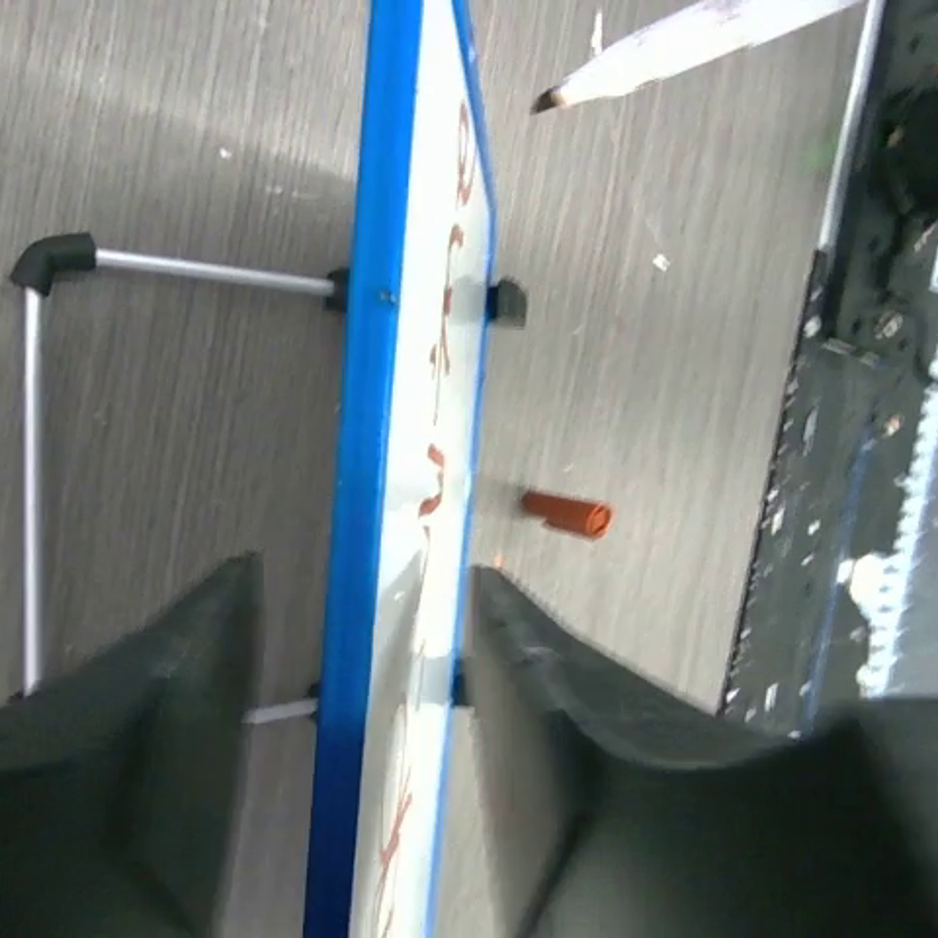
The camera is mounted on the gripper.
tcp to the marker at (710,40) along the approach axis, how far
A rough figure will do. 0.05 m
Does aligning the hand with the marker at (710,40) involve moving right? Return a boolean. true
